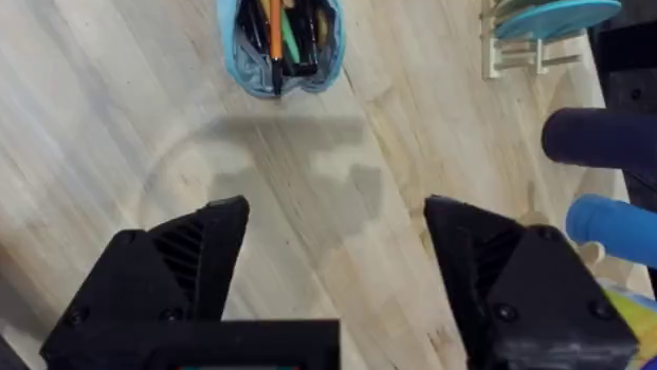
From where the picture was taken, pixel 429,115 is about four hundred sixty-four millimetres away.
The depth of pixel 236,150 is four hundred twenty-two millimetres.
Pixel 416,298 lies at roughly five hundred ten millimetres from the camera.
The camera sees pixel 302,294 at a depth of four hundred seventy-two millimetres.
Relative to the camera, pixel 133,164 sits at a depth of four hundred one millimetres.
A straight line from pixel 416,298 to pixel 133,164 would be three hundred seventy-six millimetres long.
